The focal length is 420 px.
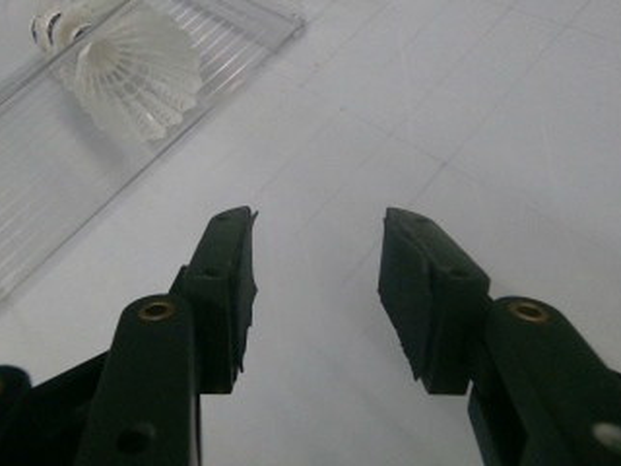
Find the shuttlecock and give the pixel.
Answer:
[129,66]

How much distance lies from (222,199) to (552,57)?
0.576 ft

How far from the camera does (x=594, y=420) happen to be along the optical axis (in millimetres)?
52

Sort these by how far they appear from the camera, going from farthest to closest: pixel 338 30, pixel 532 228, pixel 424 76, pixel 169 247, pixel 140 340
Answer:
pixel 338 30, pixel 424 76, pixel 169 247, pixel 532 228, pixel 140 340

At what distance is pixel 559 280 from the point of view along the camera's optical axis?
0.164 meters

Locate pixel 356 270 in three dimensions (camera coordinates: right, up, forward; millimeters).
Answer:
(19, -16, 178)

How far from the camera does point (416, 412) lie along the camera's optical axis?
0.151 metres

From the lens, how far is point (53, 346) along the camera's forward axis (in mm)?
185

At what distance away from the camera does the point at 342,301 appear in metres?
0.173

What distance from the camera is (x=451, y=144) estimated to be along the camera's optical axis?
7.82 inches

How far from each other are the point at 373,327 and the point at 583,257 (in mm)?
84

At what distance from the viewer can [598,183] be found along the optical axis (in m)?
0.179

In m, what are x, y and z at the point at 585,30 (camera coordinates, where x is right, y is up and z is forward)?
(0.136, 0.101, 0.217)

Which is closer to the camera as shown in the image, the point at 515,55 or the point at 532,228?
the point at 532,228

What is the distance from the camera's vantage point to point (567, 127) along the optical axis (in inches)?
7.61

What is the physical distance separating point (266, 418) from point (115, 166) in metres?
0.156

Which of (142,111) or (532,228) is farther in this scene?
(142,111)

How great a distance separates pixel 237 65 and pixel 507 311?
22.0 cm
